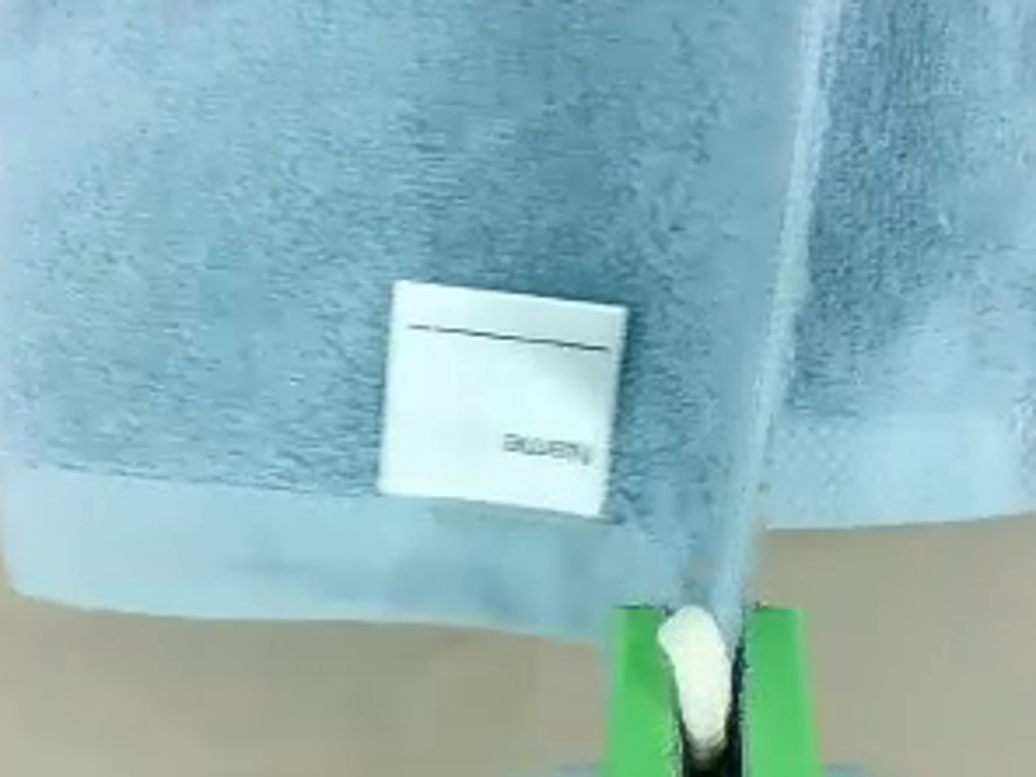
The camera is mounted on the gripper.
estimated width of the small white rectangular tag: 4 cm
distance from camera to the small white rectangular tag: 19 cm
